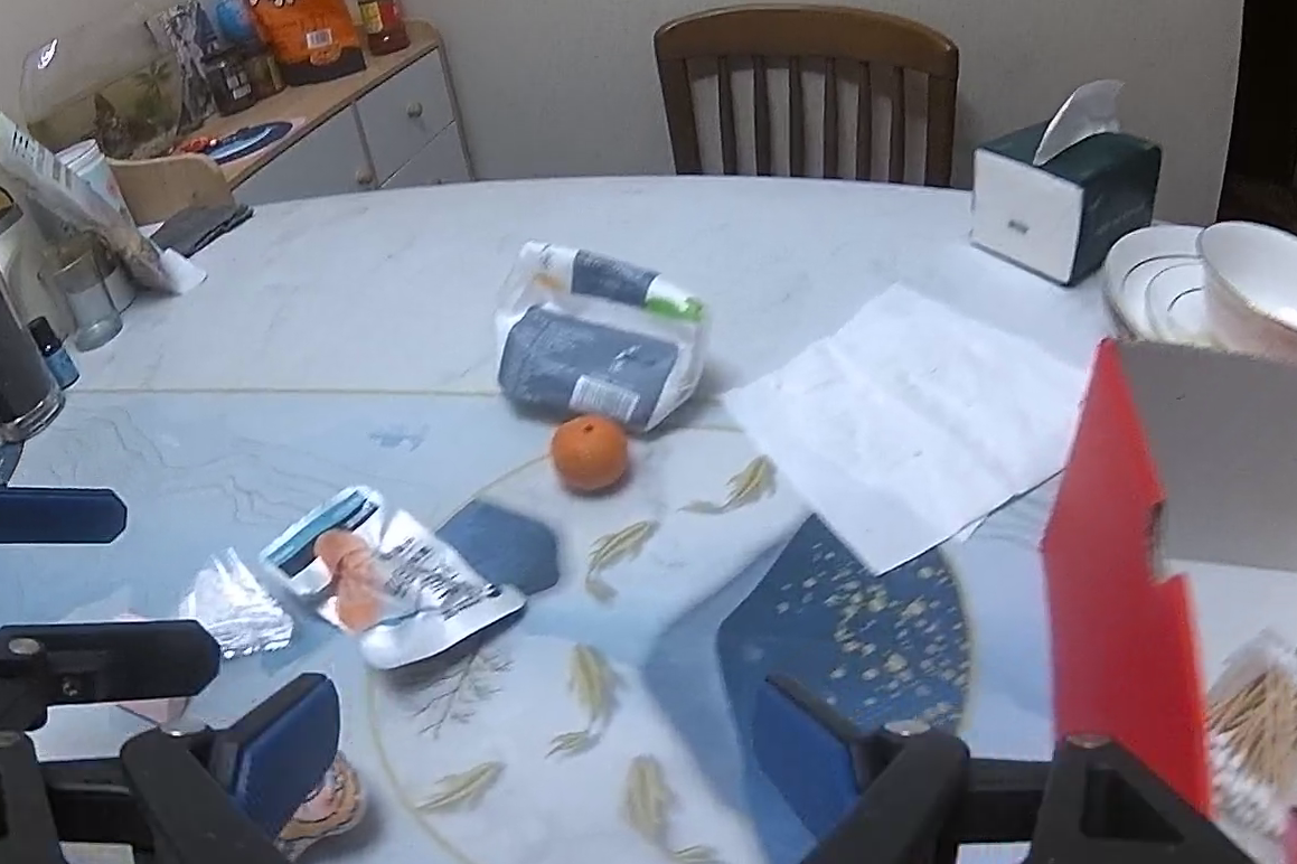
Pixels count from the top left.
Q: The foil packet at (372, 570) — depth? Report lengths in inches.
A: 14.2
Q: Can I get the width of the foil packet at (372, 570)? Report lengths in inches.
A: 2.4
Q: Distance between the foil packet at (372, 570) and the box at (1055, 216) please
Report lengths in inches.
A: 18.0
